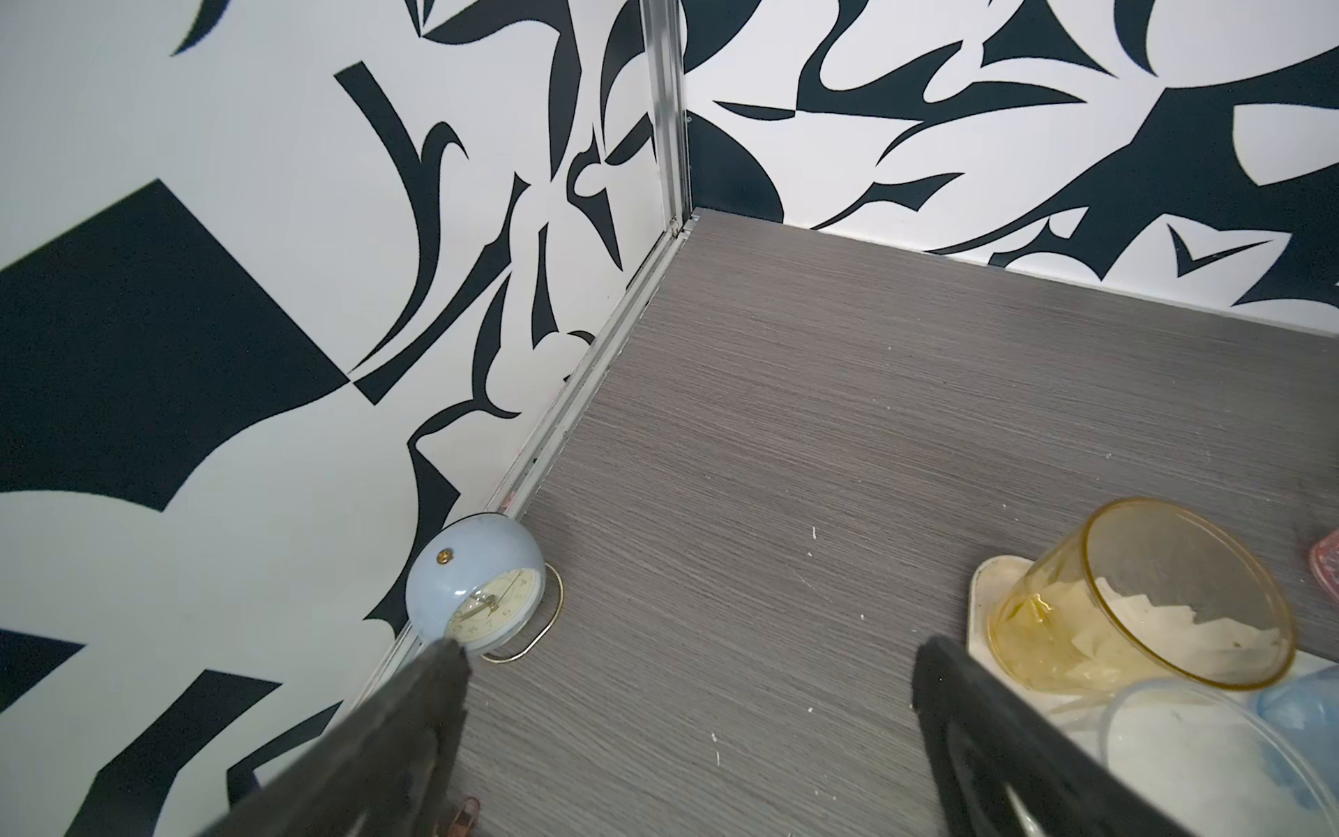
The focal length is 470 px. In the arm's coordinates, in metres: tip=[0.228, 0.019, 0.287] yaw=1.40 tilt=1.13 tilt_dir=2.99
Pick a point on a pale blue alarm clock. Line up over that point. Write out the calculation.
Pale blue alarm clock: at (476, 573)
Spot straight below the gripper: (698, 756)
Offset right in the picture ≈ -0.136 m
Offset up in the picture ≈ 0.085 m
Picture right, in the arm's axes = (cos(yaw), sin(yaw)) = (cos(1.40), sin(1.40)) = (0.170, 0.985)
Picture up, in the arm's axes = (-sin(yaw), cos(yaw)) = (-0.985, 0.170)
Move = offset right × picture right + offset up × picture up = -0.136 × (0.170, 0.985) + 0.085 × (-0.985, 0.170) = (-0.107, -0.120) m
Goal = tip + move = (0.228, 0.019) + (-0.107, -0.120) = (0.121, -0.101) m
Distance to move = √((-0.107)² + (-0.120)²) = 0.161 m
Lined up before the move (within 0.02 m)? 0.161 ≥ 0.02, so no
